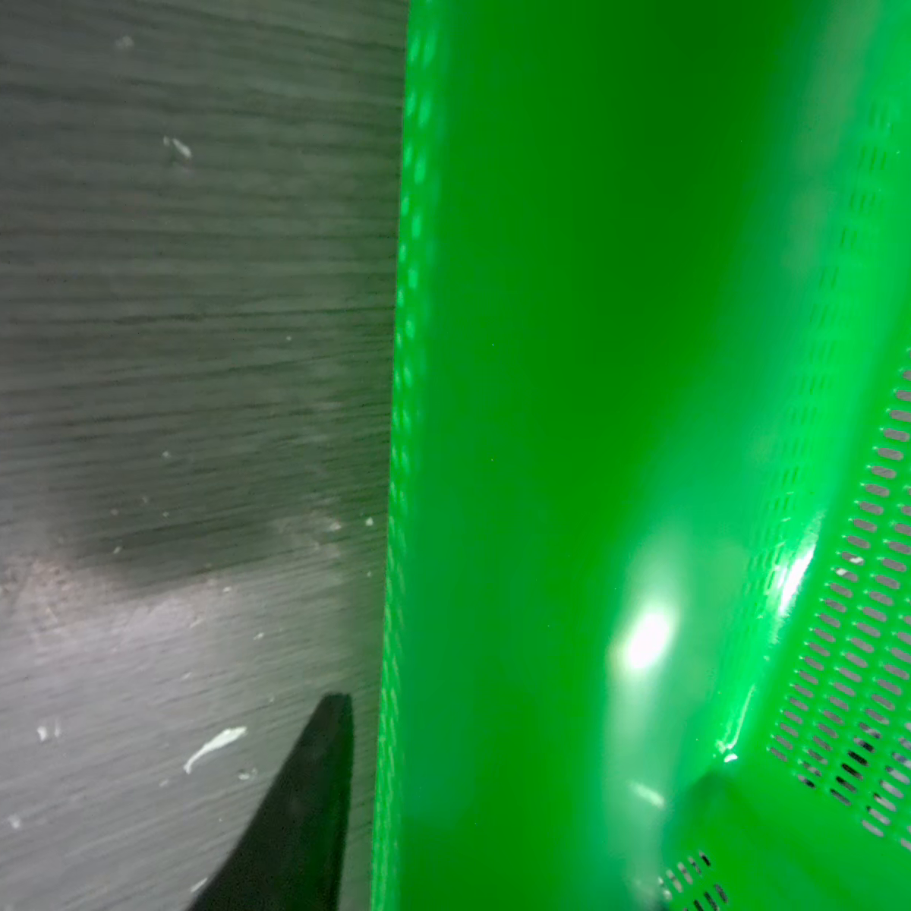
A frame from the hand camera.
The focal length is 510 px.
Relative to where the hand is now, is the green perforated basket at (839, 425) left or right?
right
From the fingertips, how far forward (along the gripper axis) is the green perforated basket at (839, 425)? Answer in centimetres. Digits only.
9.5
